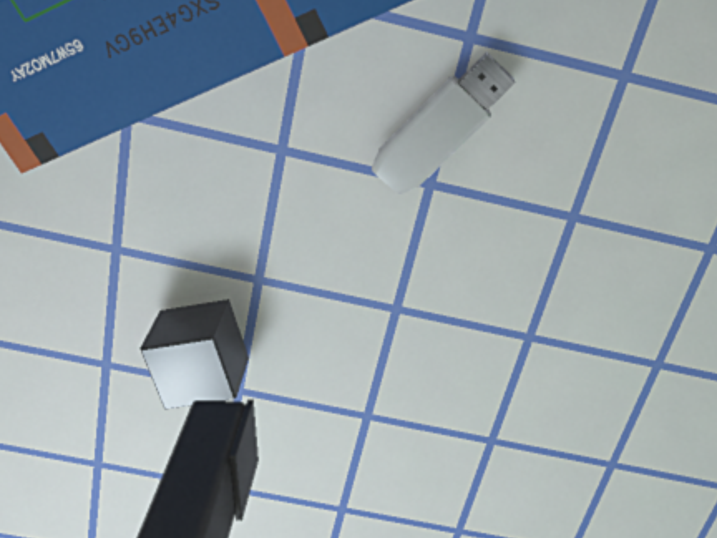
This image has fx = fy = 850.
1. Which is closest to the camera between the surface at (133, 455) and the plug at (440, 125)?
The plug at (440, 125)
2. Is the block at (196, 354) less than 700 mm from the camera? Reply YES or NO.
YES
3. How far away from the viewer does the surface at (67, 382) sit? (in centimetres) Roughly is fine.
Approximately 32 cm
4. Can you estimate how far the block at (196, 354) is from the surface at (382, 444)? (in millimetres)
Approximately 86 mm
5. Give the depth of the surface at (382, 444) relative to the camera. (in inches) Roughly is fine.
Approximately 13 in
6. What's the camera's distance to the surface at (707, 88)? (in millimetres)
Approximately 252 mm
